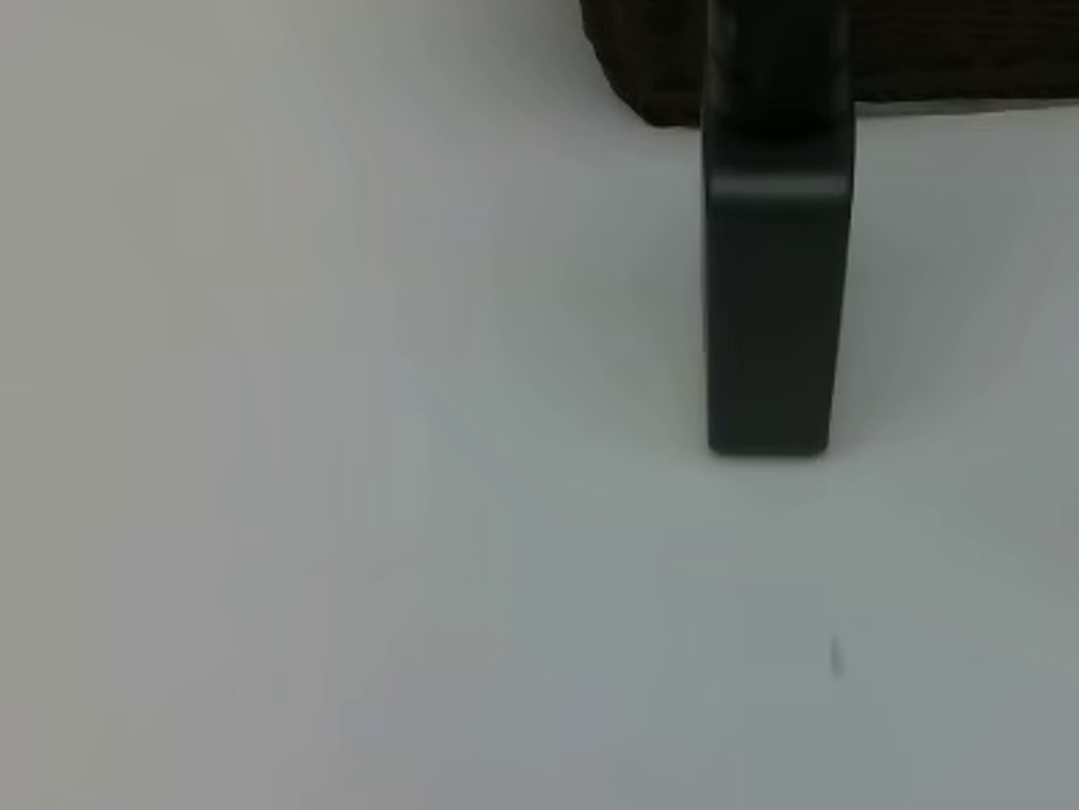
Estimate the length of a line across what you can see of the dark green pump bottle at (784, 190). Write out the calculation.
True size ~ 3.2 cm
Edge pixels: (704, 190), (852, 190)
Size in the image = 852 - 704 = 148 px
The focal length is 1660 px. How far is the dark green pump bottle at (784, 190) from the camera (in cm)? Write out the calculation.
Depth = focal length * true size / size in the image = 1660 * 3.2 / 148 = 35.9 cm
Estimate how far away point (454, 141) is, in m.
0.52
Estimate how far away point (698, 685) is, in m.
0.41
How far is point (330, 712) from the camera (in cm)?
40.0
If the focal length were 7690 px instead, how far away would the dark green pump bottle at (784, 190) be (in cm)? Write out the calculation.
Depth = focal length * true size / size in the image = 7690 * 3.2 / 148 = 166.3 cm
